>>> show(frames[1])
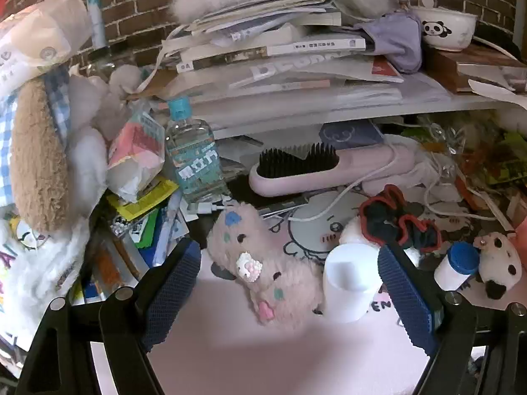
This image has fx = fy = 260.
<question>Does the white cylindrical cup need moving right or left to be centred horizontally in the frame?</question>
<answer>Left.</answer>
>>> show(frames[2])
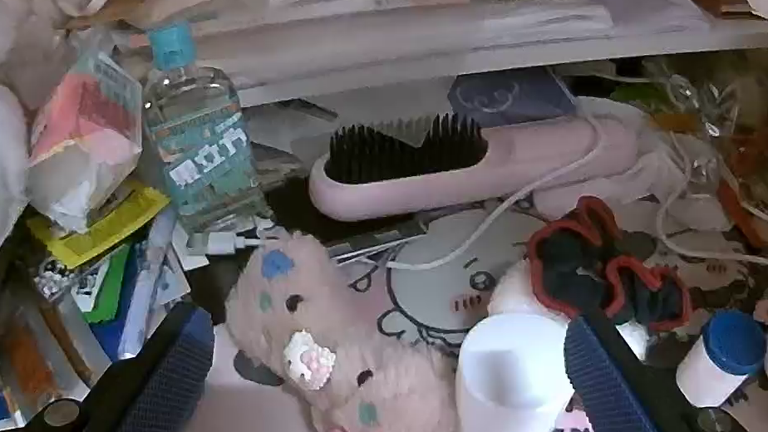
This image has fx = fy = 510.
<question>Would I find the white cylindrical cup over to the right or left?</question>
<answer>Right.</answer>
